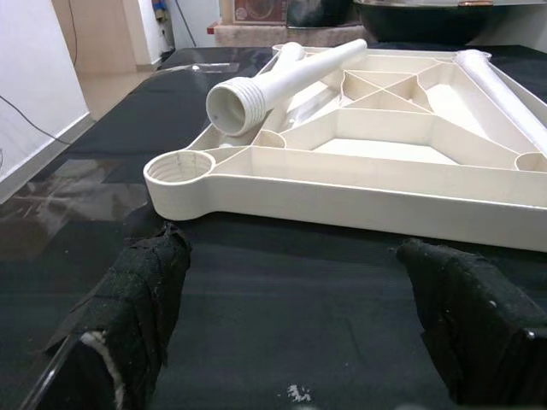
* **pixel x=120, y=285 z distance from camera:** 7 cm
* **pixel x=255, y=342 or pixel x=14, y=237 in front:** Pixel x=255, y=342
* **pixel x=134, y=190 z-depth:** 27 cm
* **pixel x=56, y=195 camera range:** 27 cm
